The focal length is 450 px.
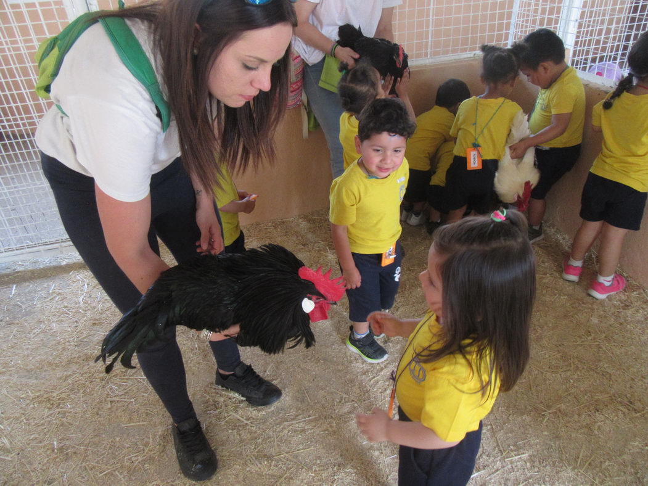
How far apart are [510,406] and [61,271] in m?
2.67

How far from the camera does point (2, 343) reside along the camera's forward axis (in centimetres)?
228

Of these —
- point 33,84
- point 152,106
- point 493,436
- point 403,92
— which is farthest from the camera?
point 33,84

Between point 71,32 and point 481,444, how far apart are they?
1.83 metres

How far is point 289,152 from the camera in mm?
3053

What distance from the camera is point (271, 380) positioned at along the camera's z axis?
6.59ft

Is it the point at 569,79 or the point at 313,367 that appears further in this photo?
the point at 569,79

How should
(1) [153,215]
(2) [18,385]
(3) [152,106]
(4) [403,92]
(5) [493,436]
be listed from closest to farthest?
(3) [152,106] → (1) [153,215] → (5) [493,436] → (2) [18,385] → (4) [403,92]

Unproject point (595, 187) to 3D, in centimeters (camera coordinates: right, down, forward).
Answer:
(142, -29, 232)

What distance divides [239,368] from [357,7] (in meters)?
1.96

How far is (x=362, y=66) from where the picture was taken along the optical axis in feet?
6.93

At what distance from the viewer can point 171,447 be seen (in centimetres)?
174

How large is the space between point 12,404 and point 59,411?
0.23m

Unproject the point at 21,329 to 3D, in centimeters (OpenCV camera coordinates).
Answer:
(-161, 46, 237)

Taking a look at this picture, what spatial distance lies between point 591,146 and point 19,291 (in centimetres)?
349

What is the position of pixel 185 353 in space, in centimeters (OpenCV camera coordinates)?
(-68, 54, 217)

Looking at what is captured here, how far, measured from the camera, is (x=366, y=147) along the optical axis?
1702 mm

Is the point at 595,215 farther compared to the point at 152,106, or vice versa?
the point at 595,215

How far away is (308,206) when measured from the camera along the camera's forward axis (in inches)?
131

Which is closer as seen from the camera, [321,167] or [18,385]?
[18,385]

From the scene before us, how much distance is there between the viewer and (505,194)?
2744mm

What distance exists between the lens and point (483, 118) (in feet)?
8.43

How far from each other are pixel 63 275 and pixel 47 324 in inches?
19.0
